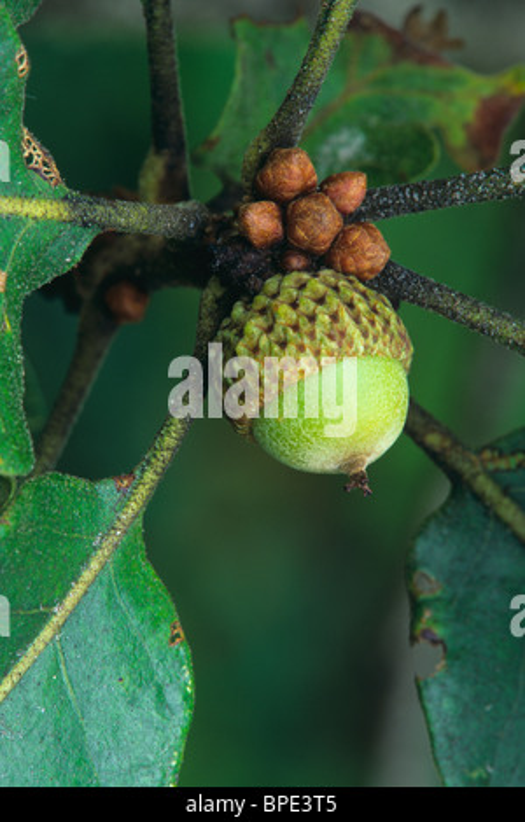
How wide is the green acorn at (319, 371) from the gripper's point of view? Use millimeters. Probably around 15 mm.
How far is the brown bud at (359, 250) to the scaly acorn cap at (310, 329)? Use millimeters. Around 8 mm.
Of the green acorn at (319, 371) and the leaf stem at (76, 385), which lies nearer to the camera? Going with the green acorn.
